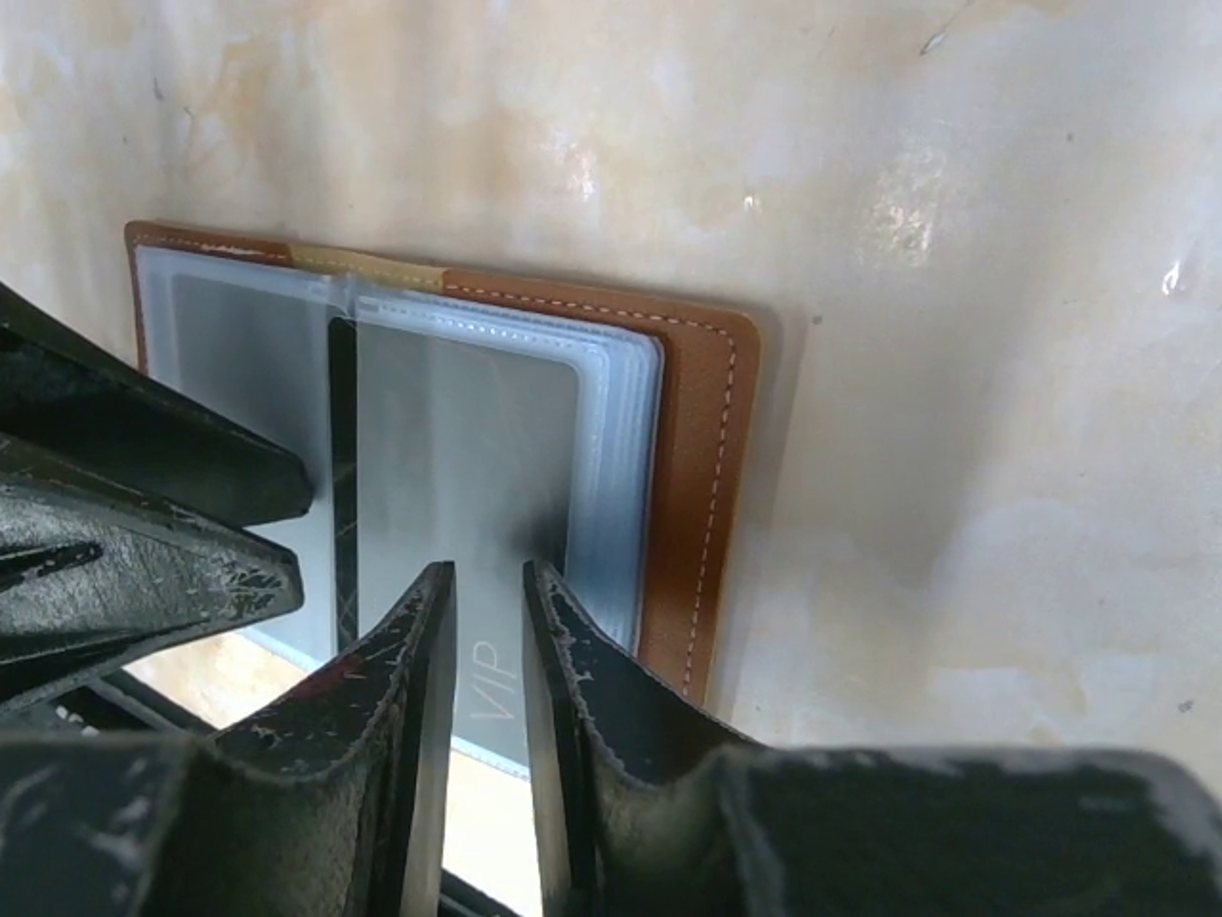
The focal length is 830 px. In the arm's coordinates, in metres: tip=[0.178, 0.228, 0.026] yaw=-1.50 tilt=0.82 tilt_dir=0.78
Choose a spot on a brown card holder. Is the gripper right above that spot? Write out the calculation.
Brown card holder: pixel (711, 335)
Going straight down, the gripper lands at: (506, 568)
Gap right in the picture ≈ 0.034 m
Gap up in the picture ≈ 0.046 m
Picture right, in the arm's axes = (cos(yaw), sin(yaw)) = (cos(-1.50), sin(-1.50)) = (0.071, -0.997)
Picture up, in the arm's axes = (-sin(yaw), cos(yaw)) = (0.997, 0.071)
Move = gap right × picture right + gap up × picture up = 0.034 × (0.071, -0.997) + 0.046 × (0.997, 0.071) = (0.048, -0.031) m
Goal = tip + move = (0.178, 0.228) + (0.048, -0.031) = (0.226, 0.197) m
Distance to move = √(0.048² + (-0.031)²) = 0.057 m
Lined up (within 0.02 m)? 0.057 ≥ 0.02, so no
